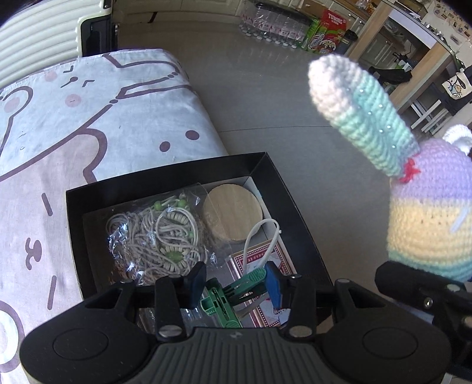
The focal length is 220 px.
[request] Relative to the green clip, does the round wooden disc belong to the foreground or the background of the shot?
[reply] the background
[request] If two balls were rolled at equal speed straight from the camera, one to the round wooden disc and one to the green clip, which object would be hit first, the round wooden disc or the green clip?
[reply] the green clip
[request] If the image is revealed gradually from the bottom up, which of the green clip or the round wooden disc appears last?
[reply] the round wooden disc
